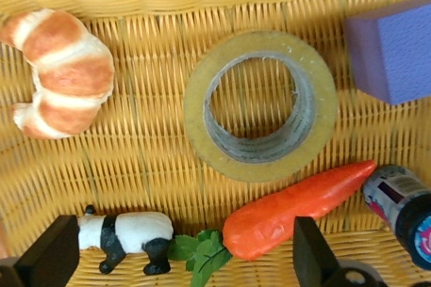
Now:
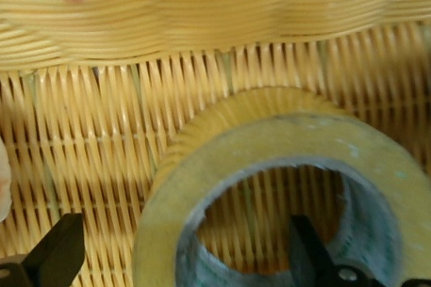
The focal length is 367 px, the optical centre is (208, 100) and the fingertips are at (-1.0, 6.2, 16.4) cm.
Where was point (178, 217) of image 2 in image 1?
[206, 81]
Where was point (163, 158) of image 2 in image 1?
[195, 65]
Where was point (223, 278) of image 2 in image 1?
[227, 136]
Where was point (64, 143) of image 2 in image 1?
[139, 59]
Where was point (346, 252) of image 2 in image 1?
[295, 119]
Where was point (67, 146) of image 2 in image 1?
[141, 61]
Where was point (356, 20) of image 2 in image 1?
out of view
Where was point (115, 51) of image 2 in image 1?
[170, 5]
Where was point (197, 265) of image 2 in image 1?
[213, 123]
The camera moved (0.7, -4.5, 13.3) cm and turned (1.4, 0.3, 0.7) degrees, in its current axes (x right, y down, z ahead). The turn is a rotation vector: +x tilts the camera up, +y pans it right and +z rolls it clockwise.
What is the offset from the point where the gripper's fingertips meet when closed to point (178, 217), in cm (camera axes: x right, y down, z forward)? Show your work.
Match in image 1: (206, 81)
Lens distortion: small
Without the rotation = (206, 81) rotated by (-1.4, -0.3, -0.7) degrees = (204, 90)
Parallax in y = 90 - 217 = -127 px
Pixels from centre = 90 - 100 = -10 px
Depth = (focal length · move down - pixels from centre · move ahead) / parallax = (367 · (-4.5) - (-10) · 13.3) / (-127) = (-1651.5 - (-133)) / (-127) = -1518.5 / (-127) = 12.0 cm
Right of the camera = (x - centre x) · depth / focal length = (178 - 208) · 12.0 / 367 = -1.0 cm
Down from the camera = (y - centre y) · depth / focal length = (217 - 100) · 12.0 / 367 = 3.8 cm
From the fingertips = (right, down, depth) - fingertips = (-1.0, 3.8, 12.0) - (-1.0, 6.2, 16.4) = (0.0, -2.4, -4.4) cm
Between the fingers? no
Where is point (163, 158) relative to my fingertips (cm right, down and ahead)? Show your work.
Match in image 1: (195, 65)
Lens distortion: small
Without the rotation = (195, 65) rotated by (-1.4, -0.3, -0.7) degrees = (193, 74)
Parallax in y = 74 - 158 = -84 px
Pixels from centre = 74 - 100 = -26 px
Depth = (focal length · move down - pixels from centre · move ahead) / parallax = (367 · (-4.5) - (-26) · 13.3) / (-84) = (-1651.5 - (-345.8)) / (-84) = -1305.7 / (-84) = 15.5 cm
Right of the camera = (x - centre x) · depth / focal length = (163 - 208) · 15.5 / 367 = -1.9 cm
Down from the camera = (y - centre y) · depth / focal length = (158 - 100) · 15.5 / 367 = 2.4 cm
From the fingertips = (right, down, depth) - fingertips = (-1.9, 2.4, 15.5) - (-1.0, 6.2, 16.4) = (-0.9, -3.8, -0.9) cm
Between the fingers? no
